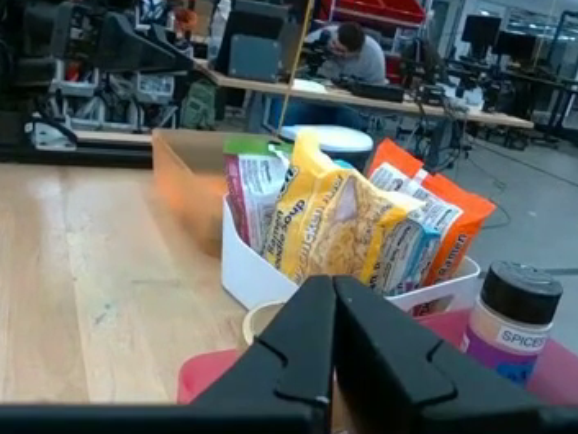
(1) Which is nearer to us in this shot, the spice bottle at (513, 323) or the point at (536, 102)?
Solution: spice bottle at (513, 323)
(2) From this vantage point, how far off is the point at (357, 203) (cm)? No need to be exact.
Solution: 35
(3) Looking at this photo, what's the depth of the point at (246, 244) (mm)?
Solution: 450
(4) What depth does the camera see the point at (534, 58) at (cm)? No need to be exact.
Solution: 525
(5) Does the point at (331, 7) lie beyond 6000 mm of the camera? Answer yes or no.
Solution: no
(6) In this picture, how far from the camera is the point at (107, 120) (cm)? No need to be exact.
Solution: 235
